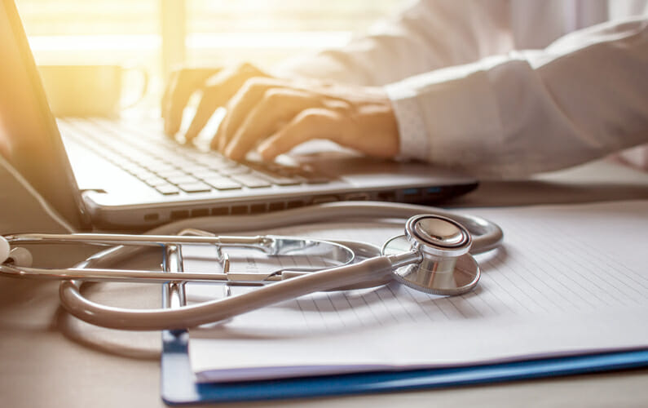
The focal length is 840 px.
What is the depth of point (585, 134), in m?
0.74
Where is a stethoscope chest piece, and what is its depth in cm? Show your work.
Pixel: (435, 256)
Edges: (404, 234), (476, 285)
Span in the image = √((476 - 404)² + (285 - 234)²) = 88 px
True span ≈ 5.2 cm
Distance from the camera = focal length × true span / span in the image = 840 × 5.2 / 88 = 49.6 cm
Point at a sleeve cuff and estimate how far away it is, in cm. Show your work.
Pixel: (409, 123)
Edges: (395, 84), (420, 160)
Span in the image = √((420 - 395)² + (160 - 84)²) = 80 px
True span ≈ 7.1 cm
Distance from the camera = focal length × true span / span in the image = 840 × 7.1 / 80 = 74.5 cm
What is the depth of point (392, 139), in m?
0.75
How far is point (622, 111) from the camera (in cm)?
73.2
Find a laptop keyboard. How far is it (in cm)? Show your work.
Pixel: (178, 161)
Edges: (61, 131), (328, 180)
Span in the image = √((328 - 61)² + (180 - 131)²) = 271 px
True span ≈ 22.2 cm
Distance from the camera = focal length × true span / span in the image = 840 × 22.2 / 271 = 68.8 cm
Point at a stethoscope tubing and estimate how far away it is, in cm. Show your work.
Pixel: (265, 293)
Edges: (66, 309), (493, 224)
Span in the image = √((493 - 66)² + (309 - 224)²) = 435 px
True span ≈ 23.9 cm
Distance from the camera = focal length × true span / span in the image = 840 × 23.9 / 435 = 46.2 cm
